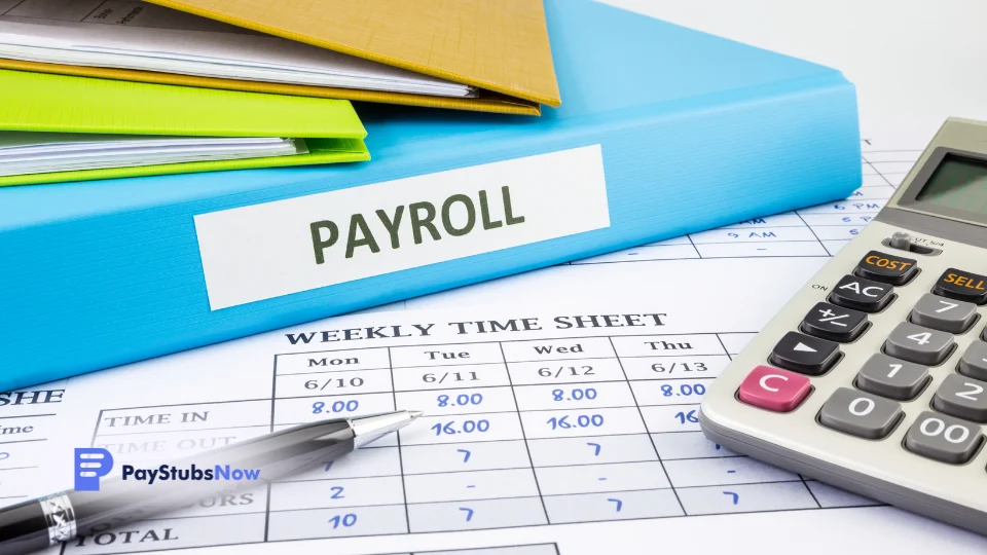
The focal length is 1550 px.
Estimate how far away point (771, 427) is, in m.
0.294
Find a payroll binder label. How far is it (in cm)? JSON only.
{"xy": [399, 225], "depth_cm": 35.3}
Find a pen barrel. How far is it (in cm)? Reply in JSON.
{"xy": [193, 491], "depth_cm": 28.8}
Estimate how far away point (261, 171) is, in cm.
34.0
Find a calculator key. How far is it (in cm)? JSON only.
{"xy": [860, 413], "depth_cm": 29.0}
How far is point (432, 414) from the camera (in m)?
0.317
